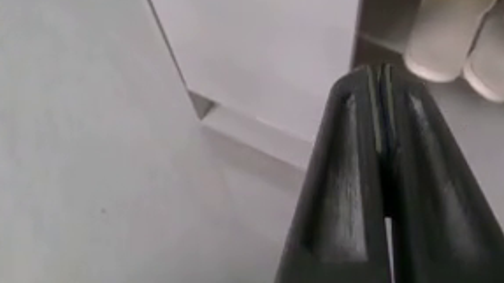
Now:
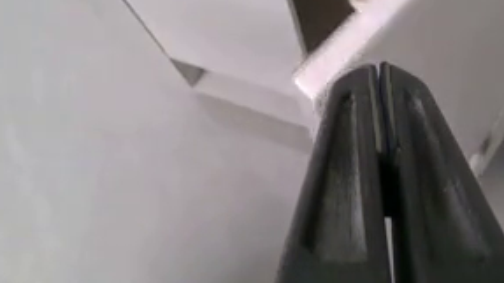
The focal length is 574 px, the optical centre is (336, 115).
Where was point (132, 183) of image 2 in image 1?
[123, 212]
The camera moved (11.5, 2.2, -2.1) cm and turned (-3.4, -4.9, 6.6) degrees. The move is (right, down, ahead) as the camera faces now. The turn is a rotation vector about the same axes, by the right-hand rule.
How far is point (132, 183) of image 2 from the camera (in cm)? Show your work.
In image 1: (123, 212)
Lens distortion: small
Corrected for the turn = (123, 212) rotated by (3.4, 4.9, -6.6) degrees = (189, 195)
Shift in x = 189 − 132 = 57 px
Pixels from centre = 189 − 336 = -147 px
Depth = (focal length × move right − pixels from centre × move ahead) / shift = (574 × 11.5 − (-147) × (-2.1)) / 57 = (6601 − 308.7) / 57 = 6292.3 / 57 = 110.4 cm
